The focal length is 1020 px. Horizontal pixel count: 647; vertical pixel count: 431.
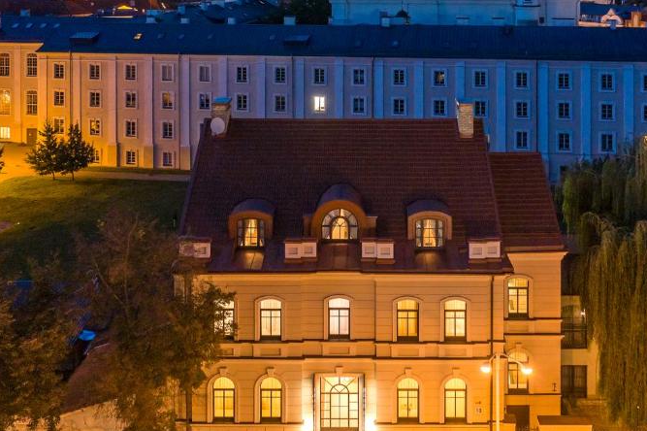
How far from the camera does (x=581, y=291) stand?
37999mm

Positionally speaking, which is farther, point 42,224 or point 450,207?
point 42,224

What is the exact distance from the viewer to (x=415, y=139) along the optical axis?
39227 mm

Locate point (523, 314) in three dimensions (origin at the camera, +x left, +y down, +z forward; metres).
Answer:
(-7.31, 3.60, 37.30)

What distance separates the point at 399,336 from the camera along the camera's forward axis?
35352 mm

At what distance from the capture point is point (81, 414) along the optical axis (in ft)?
114

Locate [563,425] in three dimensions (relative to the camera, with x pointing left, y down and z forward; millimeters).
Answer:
(-8198, 7186, 34865)

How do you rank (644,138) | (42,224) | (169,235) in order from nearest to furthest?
(169,235) → (644,138) → (42,224)

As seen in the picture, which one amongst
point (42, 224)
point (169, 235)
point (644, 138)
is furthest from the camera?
point (42, 224)

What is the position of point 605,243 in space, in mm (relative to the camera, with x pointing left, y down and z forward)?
(-10182, 998, 36652)

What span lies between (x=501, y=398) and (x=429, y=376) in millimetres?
2688

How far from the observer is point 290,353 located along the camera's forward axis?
115 feet

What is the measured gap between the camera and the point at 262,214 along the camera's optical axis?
36.4 m

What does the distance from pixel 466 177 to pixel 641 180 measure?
302 inches

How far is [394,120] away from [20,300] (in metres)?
15.9

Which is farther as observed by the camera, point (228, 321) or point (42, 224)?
point (42, 224)

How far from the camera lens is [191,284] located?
111 ft

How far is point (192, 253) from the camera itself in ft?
116

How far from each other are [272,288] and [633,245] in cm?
1306

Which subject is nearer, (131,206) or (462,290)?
(462,290)

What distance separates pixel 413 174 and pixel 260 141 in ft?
20.0

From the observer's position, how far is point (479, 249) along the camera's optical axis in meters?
35.1

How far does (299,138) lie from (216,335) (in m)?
9.74
